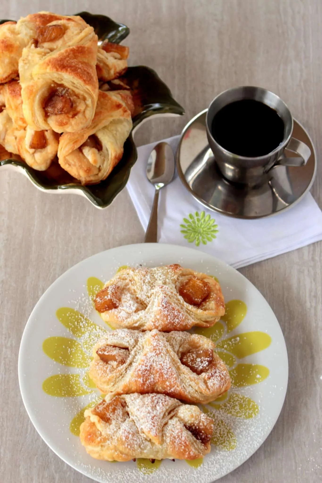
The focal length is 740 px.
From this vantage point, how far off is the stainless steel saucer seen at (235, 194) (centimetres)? 62.2 cm
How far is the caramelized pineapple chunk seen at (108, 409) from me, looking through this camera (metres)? 0.518 m
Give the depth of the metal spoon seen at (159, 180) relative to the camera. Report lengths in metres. 0.626 m
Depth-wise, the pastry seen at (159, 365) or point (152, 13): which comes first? The pastry seen at (159, 365)
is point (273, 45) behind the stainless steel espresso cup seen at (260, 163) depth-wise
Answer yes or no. Yes
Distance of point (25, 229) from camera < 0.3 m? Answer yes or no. No
